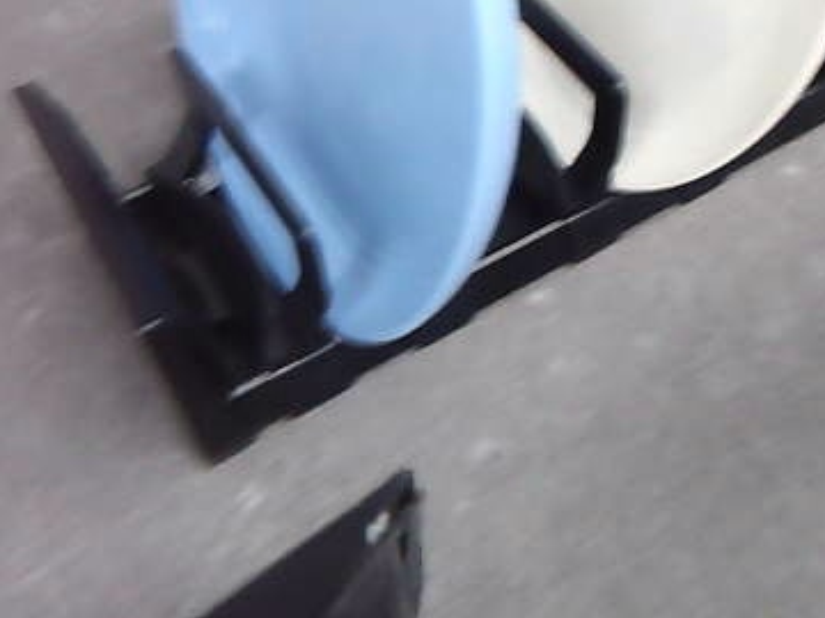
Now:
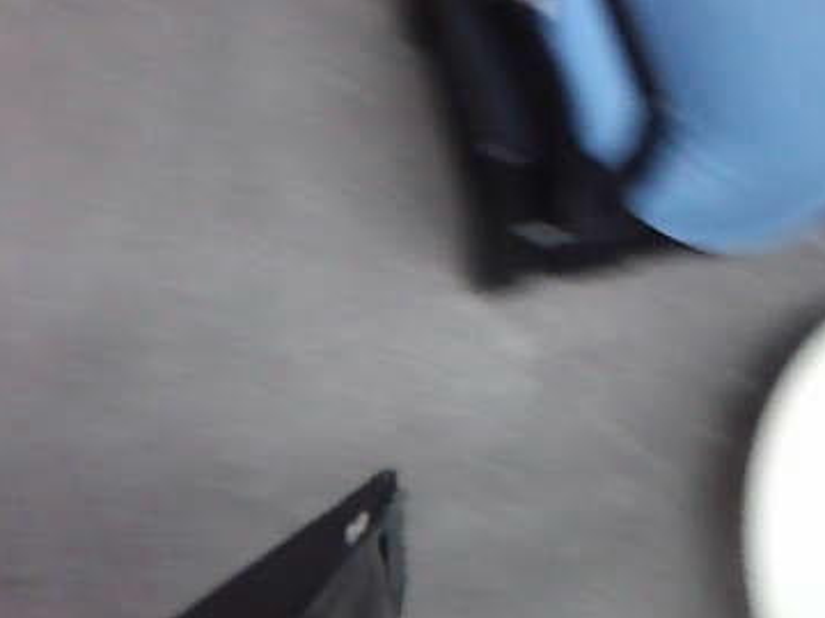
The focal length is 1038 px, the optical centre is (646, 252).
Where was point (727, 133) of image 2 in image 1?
[385, 233]
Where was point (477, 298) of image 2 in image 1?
[209, 467]
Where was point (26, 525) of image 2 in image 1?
out of view
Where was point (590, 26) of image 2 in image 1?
[244, 184]
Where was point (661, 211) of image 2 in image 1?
[346, 323]
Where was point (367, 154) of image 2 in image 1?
[71, 374]
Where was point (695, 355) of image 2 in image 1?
[432, 440]
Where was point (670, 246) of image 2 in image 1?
[380, 351]
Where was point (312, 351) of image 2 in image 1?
[55, 574]
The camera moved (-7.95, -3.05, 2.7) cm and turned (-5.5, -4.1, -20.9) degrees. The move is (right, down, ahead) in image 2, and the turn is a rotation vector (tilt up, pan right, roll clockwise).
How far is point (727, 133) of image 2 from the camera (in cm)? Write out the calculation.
Match in image 1: (385, 233)
Lens distortion: small
Corrected for the turn = (385, 233) rotated by (5.5, 4.1, 20.9) degrees = (501, 58)
Shift in x = 501 - 727 = -226 px
Pixels from centre = 501 - 646 = -145 px
Depth = (focal length * move right - pixels from centre * move ahead) / shift = (1038 * (-7.95) - (-145) * 2.7) / (-226) = (-8252.1 - (-391.5)) / (-226) = -7860.6 / (-226) = 34.8 cm
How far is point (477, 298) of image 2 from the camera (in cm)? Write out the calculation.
Match in image 1: (209, 467)
Lens distortion: small
Corrected for the turn = (209, 467) rotated by (5.5, 4.1, 20.9) degrees = (267, 213)
Shift in x = 267 - 477 = -210 px
Pixels from centre = 267 - 646 = -379 px
Depth = (focal length * move right - pixels from centre * move ahead) / shift = (1038 * (-7.95) - (-379) * 2.7) / (-210) = (-8252.1 - (-1023.3)) / (-210) = -7228.8 / (-210) = 34.4 cm
